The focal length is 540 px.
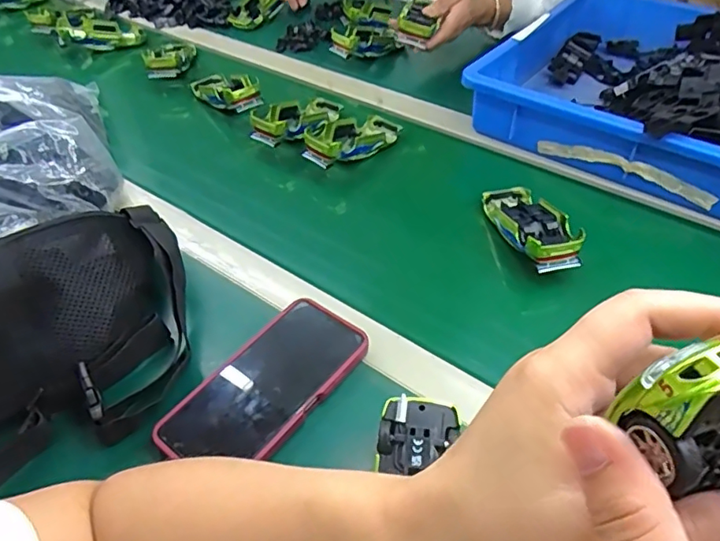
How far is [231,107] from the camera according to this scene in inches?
28.35

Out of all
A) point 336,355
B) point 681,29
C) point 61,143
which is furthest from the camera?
point 681,29

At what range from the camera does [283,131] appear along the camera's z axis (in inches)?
25.42

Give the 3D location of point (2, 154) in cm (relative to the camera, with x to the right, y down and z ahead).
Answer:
(-34.1, -11.0, 51.8)

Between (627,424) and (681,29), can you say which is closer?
(627,424)

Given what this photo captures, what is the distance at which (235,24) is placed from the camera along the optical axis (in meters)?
0.928

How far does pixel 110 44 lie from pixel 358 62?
42.3 centimetres

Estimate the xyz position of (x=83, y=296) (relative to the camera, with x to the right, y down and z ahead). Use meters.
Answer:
(-0.226, 0.022, 0.443)

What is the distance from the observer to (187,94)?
32.31 inches

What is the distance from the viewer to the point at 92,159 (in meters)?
0.573

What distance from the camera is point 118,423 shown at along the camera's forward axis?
40.7 cm

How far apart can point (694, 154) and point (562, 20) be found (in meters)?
0.334

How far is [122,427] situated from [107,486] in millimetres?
120

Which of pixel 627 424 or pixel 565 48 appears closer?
pixel 627 424

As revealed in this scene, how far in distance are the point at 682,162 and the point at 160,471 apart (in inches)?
20.66

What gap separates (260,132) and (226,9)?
0.430m

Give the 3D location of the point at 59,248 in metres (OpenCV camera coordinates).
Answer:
(-0.245, -0.018, 0.443)

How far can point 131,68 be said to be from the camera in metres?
0.912

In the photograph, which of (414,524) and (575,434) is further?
(414,524)

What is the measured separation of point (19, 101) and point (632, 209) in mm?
669

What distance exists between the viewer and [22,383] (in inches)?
15.98

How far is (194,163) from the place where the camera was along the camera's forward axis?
2.363ft

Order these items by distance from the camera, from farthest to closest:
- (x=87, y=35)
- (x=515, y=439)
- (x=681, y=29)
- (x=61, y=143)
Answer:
(x=87, y=35) → (x=681, y=29) → (x=61, y=143) → (x=515, y=439)
